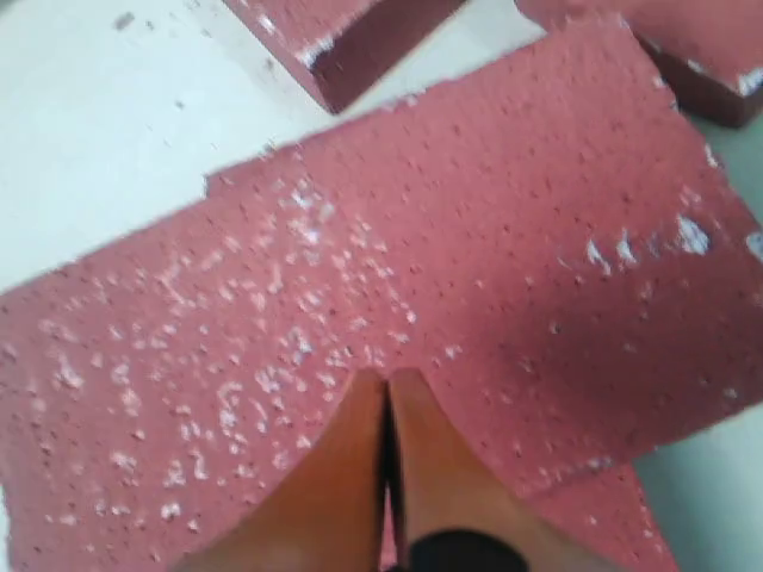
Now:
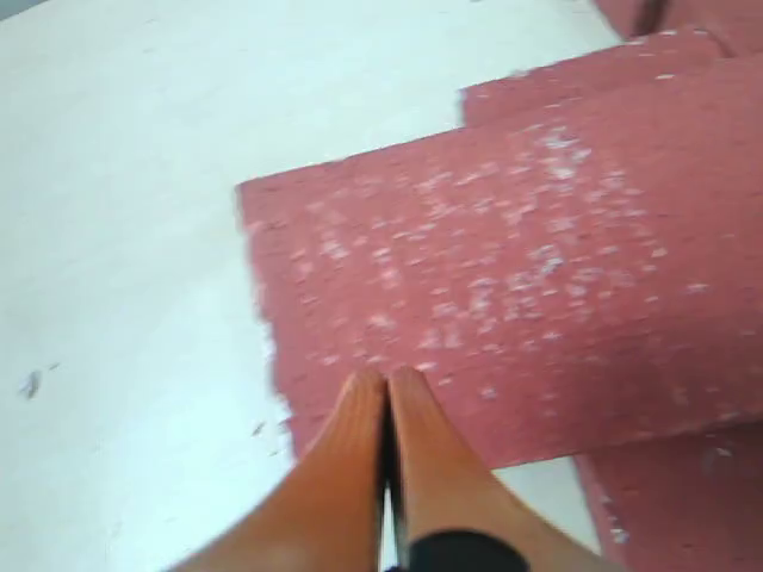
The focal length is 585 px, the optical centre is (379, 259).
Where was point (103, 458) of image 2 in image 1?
out of view
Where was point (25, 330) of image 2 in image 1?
out of view
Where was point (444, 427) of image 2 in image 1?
on the gripper
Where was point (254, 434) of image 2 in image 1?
out of view
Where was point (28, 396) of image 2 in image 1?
out of view
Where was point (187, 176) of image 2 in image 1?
out of view
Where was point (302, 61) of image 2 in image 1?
out of view
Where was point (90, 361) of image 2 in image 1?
out of view
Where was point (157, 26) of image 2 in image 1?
out of view
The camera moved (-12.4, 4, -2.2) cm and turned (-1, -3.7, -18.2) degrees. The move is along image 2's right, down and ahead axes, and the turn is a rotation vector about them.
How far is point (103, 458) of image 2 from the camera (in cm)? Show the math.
Match in image 1: out of view, so can't triangulate
Depth by eye ~ 30.2 cm
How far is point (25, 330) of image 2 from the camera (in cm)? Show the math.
Match in image 1: out of view, so can't triangulate
Depth by eye ~ 33.1 cm
